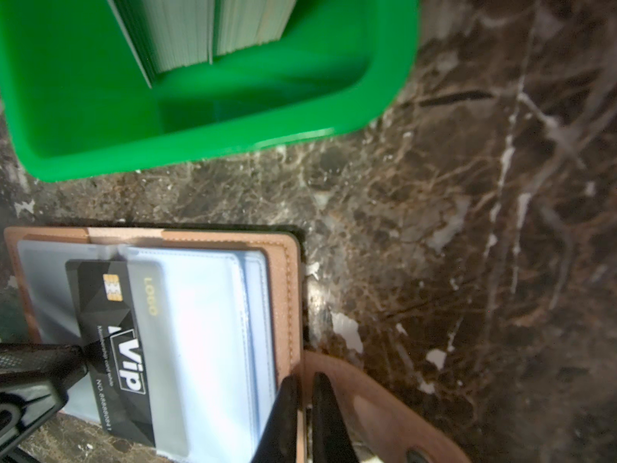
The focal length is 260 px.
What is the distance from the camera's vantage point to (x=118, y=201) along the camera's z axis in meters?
0.11

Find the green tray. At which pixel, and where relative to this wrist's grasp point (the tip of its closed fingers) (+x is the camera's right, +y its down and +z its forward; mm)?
[216, 147], offset (-14, -68, -45)

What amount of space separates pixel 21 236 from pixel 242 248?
0.411 ft

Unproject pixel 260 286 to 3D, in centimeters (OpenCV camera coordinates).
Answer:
(-1.7, 1.8, 8.8)

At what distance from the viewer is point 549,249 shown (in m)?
0.07

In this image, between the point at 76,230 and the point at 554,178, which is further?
the point at 76,230

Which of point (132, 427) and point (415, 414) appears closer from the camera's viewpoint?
point (415, 414)

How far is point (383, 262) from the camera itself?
0.08 meters

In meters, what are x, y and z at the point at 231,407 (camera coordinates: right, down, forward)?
(-0.030, 0.063, 0.097)

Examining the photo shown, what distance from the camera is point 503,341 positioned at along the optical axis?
2.94 inches

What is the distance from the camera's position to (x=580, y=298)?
68 mm

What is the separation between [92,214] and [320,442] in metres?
0.13

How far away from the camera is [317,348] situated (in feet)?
0.31

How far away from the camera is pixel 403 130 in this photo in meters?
0.07

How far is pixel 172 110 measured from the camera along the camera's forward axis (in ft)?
0.31

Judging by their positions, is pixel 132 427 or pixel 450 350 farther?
pixel 132 427

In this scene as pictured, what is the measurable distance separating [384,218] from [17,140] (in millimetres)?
99

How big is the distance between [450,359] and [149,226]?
123 mm
